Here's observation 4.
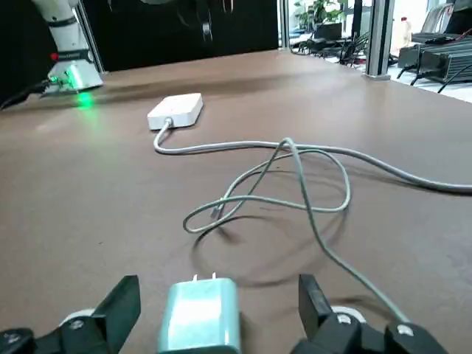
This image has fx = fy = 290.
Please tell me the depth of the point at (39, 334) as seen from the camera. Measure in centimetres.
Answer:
Approximately 18.2 cm
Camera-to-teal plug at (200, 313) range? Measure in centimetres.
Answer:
Approximately 15.3 cm
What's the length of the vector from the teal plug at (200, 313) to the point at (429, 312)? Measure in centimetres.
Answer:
Approximately 13.2 cm
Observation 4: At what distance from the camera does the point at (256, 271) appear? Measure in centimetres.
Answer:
Approximately 20.8 cm
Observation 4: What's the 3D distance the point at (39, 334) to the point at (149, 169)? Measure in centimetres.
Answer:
Approximately 23.3 cm
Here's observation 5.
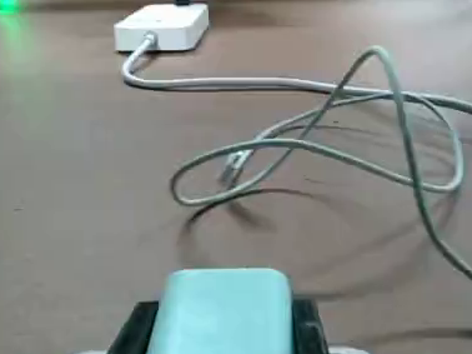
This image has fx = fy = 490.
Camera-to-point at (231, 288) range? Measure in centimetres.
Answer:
Approximately 14.8 cm
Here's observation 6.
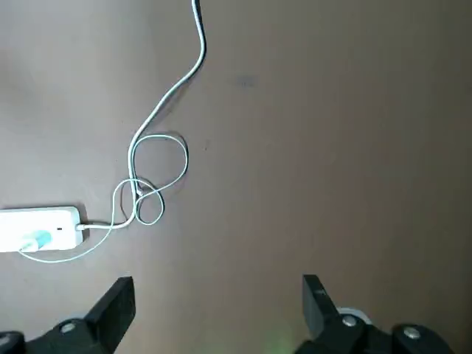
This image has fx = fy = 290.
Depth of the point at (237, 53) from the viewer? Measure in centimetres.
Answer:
Approximately 55.6 cm
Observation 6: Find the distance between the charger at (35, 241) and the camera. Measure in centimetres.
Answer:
Approximately 58.2 cm
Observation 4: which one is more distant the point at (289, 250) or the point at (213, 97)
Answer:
The point at (213, 97)
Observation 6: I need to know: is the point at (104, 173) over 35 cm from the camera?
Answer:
Yes
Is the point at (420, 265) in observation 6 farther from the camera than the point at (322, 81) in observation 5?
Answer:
Yes
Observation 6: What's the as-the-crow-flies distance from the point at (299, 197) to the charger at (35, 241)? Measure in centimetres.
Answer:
Approximately 55.3 cm
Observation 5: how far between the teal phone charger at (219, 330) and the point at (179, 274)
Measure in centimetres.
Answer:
Approximately 2.7 cm
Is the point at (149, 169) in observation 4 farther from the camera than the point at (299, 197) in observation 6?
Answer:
No
